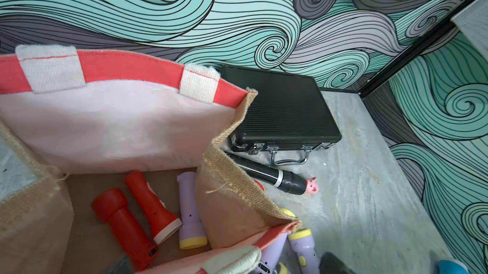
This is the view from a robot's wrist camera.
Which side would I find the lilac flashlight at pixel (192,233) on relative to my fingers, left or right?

My answer: left.

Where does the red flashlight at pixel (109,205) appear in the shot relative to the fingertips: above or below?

The red flashlight at pixel (109,205) appears above the fingertips in the shot.

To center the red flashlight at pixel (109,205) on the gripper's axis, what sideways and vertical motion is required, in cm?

The sideways and vertical offset from the gripper's axis to the red flashlight at pixel (109,205) is 17.4 cm to the left and 12.0 cm down.

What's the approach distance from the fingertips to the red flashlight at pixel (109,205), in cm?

Roughly 16.7 cm.

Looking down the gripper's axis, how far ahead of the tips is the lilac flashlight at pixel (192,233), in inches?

Looks like 6.3 in.

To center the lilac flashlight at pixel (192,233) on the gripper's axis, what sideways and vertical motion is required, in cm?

It's 5.2 cm to the left and 16.9 cm down.

